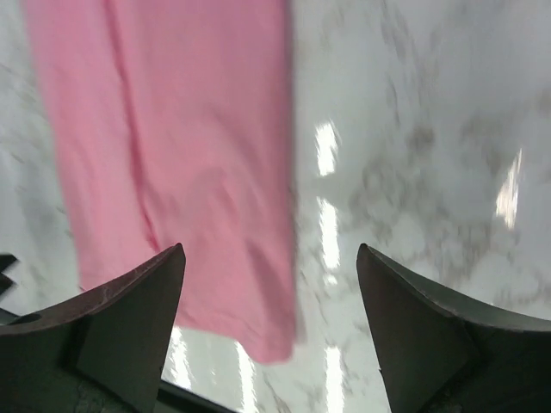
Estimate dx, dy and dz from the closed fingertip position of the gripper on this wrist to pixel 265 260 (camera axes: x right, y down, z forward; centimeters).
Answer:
(-0.4, 1.6, 8.4)

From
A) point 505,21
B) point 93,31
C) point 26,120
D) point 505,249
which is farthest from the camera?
point 26,120

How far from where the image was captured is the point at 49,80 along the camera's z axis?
30.2 centimetres

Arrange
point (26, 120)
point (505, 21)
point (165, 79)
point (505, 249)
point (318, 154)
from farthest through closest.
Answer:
point (26, 120), point (165, 79), point (318, 154), point (505, 249), point (505, 21)

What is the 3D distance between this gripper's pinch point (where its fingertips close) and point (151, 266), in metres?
0.052

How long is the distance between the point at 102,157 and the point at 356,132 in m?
0.224

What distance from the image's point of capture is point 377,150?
0.590 feet

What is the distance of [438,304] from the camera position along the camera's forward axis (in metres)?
0.083

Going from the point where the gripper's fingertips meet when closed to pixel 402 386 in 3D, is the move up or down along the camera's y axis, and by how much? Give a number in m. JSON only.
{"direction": "down", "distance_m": 0.032}

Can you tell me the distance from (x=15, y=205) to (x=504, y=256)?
47.4 cm

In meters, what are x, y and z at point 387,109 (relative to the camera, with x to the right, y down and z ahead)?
(0.059, -0.050, 0.172)

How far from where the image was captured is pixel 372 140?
7.09 inches

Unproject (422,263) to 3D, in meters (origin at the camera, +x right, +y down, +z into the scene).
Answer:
(0.081, 0.031, 0.183)

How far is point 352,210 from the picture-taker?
195 millimetres

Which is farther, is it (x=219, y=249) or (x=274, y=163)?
(x=219, y=249)

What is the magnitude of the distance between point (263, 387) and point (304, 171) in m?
0.178

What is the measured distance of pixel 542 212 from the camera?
15.2 cm

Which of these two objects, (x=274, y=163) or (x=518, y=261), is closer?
(x=518, y=261)

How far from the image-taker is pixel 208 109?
0.226 metres

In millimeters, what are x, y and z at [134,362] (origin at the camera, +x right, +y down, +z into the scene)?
(-40, 45, 96)

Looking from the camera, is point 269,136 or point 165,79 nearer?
point 269,136

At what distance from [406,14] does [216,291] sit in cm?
21.8

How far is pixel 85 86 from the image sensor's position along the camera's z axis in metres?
0.279

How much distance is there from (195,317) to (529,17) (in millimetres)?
282

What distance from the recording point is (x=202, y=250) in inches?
10.24

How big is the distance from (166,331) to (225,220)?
0.408 ft

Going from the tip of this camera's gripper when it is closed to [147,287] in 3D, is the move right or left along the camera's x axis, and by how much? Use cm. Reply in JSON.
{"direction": "left", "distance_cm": 3.8}
